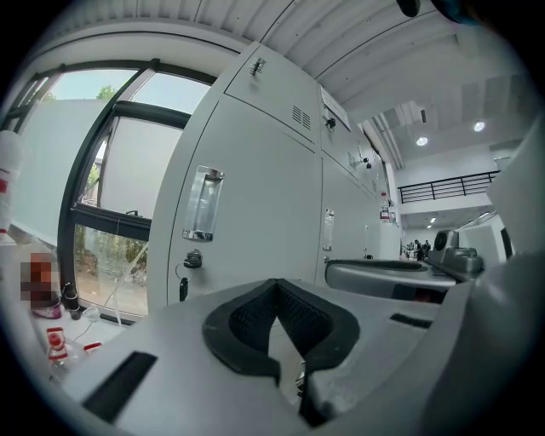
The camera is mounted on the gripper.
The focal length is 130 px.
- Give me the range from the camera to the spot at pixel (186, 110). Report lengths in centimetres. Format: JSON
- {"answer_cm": 74.0}
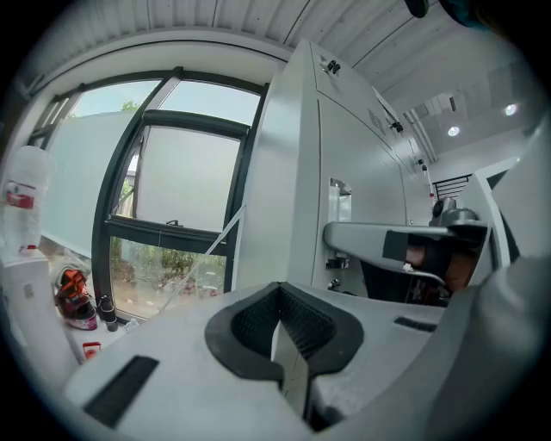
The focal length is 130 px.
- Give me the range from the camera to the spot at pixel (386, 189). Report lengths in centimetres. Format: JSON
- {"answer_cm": 20.8}
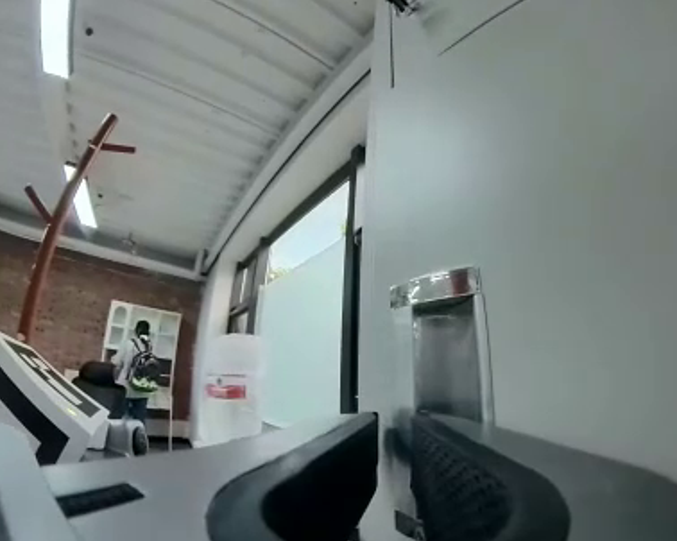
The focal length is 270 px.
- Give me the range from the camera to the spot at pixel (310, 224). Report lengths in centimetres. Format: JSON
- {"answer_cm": 232.0}
